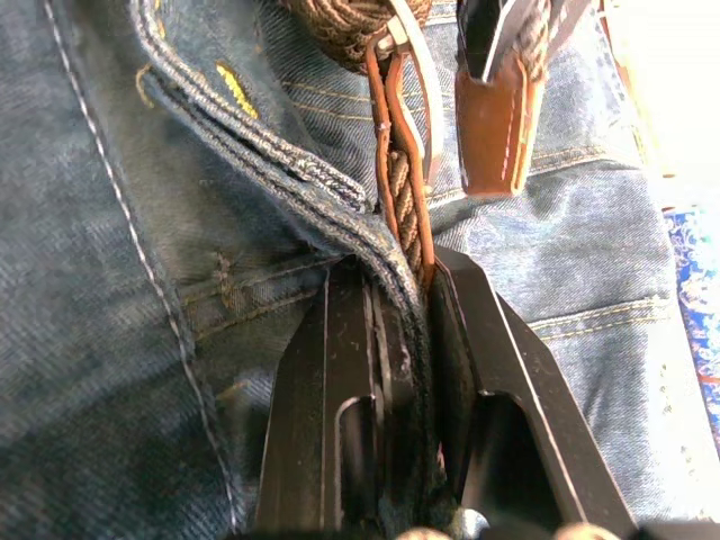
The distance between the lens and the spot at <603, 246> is 21.1 centimeters.
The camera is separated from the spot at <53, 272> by 7.9 centimeters.
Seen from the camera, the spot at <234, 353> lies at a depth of 9.1 centimeters.
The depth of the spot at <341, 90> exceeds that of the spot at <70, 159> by 4.9 centimeters.
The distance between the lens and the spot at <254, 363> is 9.2 centimeters.
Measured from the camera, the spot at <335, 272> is 7.3 centimeters away.
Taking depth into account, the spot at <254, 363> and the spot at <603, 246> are 18.6 centimeters apart.
